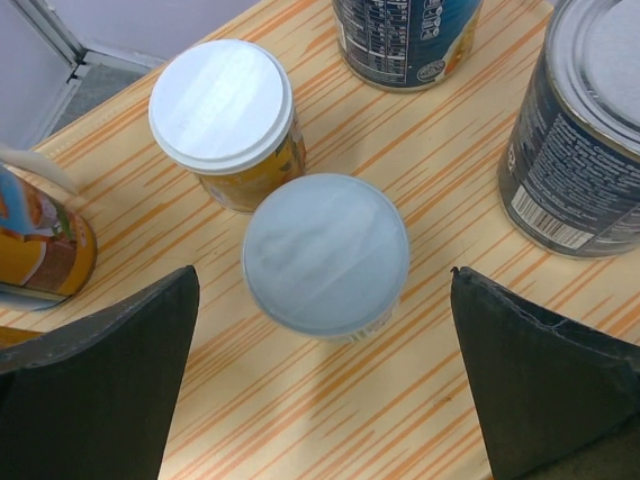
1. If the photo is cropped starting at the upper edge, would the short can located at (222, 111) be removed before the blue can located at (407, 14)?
No
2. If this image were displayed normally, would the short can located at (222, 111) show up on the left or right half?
Left
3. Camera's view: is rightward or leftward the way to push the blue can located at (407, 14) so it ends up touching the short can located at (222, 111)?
Leftward
